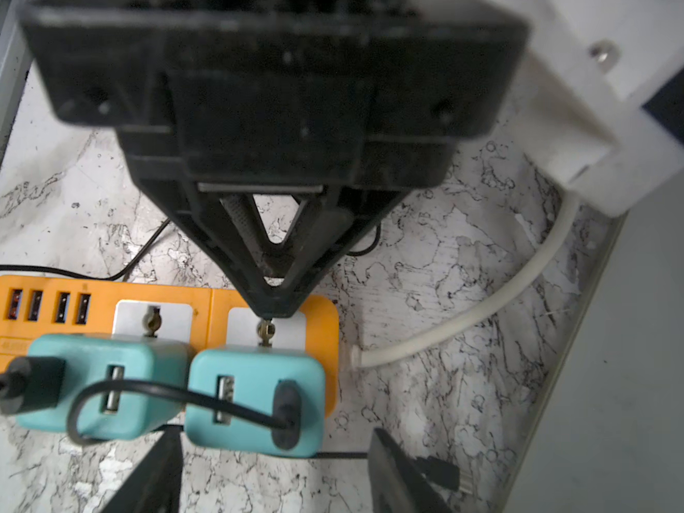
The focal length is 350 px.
### Please identify which of point (231,267) and point (406,245) is nearest the camera.
Point (231,267).

### Depth reading at point (447,232)?
Approx. 8.1 inches.

### Is the gap between the camera and point (401,474) smaller than 2 inches? (Y/N)
N.

### What distance is point (156,488) from the camera at?
Approx. 2.7 inches.

### Point (447,232) from point (231,267), distance?
Approx. 5.4 inches.

